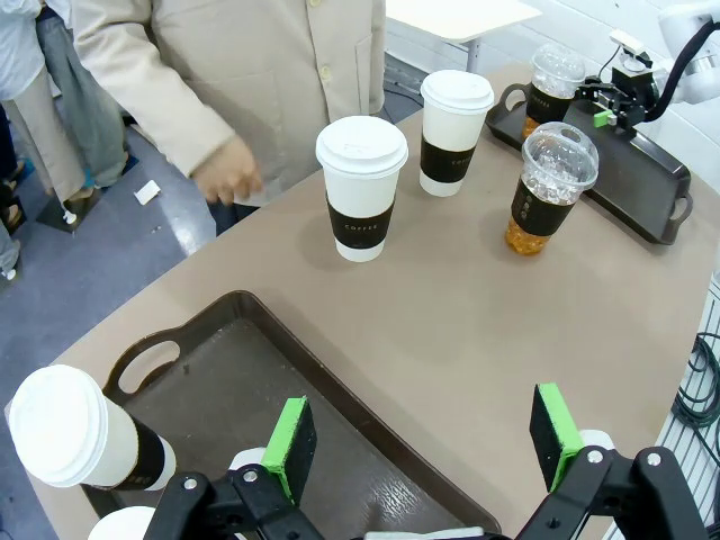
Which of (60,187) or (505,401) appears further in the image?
(60,187)

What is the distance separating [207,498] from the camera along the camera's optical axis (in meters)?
0.083

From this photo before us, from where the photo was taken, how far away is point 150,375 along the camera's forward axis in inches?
15.88

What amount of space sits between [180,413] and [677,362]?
2.030 feet

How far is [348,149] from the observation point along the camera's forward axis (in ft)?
1.203

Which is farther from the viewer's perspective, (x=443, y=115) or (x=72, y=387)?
(x=443, y=115)

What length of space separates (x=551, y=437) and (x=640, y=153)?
0.799 m

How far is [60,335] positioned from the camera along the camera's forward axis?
1.402 metres

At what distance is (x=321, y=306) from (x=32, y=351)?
1.672 metres

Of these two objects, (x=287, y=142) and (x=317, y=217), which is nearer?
(x=317, y=217)

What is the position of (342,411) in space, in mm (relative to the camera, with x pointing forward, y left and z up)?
(393, 17, -135)

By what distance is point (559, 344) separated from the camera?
44.1cm

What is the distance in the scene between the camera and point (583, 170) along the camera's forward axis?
387 millimetres

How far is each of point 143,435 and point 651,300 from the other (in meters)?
0.631

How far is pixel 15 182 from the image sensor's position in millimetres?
1895

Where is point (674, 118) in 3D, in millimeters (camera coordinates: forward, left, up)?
(1311, -1382, 692)

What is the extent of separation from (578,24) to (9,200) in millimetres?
3175

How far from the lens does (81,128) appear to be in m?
1.562

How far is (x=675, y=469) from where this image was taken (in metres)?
0.069

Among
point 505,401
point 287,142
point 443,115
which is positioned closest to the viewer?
point 505,401

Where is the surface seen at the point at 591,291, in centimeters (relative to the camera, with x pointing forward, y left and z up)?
(48.1, -30.6, -2.1)

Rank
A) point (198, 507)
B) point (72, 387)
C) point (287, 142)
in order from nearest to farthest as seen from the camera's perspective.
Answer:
point (198, 507)
point (72, 387)
point (287, 142)

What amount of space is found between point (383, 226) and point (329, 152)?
0.395ft
